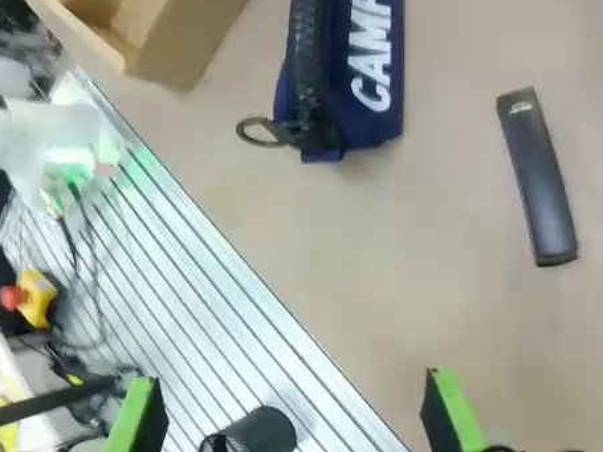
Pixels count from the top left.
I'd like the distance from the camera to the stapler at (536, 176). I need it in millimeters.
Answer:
270 mm.
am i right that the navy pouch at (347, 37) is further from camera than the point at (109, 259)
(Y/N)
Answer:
N.
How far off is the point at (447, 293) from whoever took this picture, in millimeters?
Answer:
341 mm.
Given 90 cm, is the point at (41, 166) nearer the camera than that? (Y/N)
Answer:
Y.
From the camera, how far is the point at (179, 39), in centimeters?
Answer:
39.9 cm.
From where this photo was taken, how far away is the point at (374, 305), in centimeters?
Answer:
36.8 cm.
